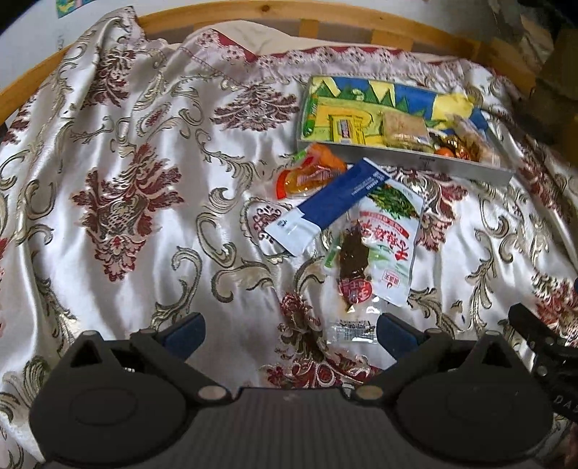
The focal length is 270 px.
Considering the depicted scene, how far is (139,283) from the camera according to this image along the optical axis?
0.723 feet

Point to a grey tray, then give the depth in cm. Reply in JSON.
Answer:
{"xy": [466, 166], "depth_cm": 32.2}

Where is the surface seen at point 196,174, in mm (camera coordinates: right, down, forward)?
(-118, -95, 310)

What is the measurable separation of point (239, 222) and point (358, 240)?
124 mm

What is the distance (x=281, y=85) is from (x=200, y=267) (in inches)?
17.68

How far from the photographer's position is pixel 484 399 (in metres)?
0.046

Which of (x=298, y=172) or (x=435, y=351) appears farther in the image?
(x=298, y=172)

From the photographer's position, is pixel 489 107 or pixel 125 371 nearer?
pixel 125 371

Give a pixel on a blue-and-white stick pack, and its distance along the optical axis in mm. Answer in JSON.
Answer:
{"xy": [332, 206], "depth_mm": 281}

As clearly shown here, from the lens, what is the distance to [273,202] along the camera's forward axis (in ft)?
0.947

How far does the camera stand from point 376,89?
0.465m

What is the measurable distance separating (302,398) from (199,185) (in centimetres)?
29.4

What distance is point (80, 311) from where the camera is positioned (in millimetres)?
177

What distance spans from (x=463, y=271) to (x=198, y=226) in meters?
0.296

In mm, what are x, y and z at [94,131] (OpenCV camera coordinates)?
(-293, -178, 290)

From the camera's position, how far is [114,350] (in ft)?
0.246

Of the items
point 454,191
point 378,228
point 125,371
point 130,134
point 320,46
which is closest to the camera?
point 125,371

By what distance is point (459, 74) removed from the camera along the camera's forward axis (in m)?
0.466

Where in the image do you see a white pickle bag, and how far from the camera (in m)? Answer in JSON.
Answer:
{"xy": [383, 249], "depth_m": 0.270}

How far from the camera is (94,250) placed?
214mm

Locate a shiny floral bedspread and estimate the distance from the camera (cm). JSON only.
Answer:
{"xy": [145, 188], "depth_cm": 27.2}
